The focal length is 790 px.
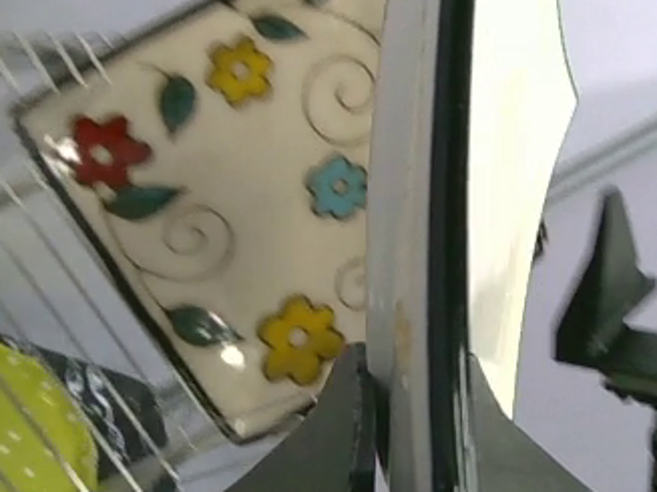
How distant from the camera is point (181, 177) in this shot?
421mm

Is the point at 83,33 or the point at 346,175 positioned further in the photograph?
the point at 83,33

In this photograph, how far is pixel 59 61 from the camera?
1.289 feet

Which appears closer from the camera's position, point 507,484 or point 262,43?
point 507,484

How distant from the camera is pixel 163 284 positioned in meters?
0.420

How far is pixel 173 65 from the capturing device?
413 mm

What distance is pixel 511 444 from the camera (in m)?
0.092

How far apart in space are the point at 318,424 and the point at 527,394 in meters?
0.837

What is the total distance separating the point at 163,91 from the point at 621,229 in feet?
0.779

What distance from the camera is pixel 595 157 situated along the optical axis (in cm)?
95.8

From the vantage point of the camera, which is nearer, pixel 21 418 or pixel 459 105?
pixel 459 105

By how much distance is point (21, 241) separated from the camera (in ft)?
2.475

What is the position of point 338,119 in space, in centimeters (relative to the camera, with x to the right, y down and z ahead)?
(0.7, -6.9, 43.1)

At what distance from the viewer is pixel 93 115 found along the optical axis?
1.339 ft

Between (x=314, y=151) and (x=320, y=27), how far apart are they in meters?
0.066

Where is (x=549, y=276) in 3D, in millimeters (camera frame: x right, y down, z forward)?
(272, 37, 935)

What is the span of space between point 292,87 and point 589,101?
564 mm
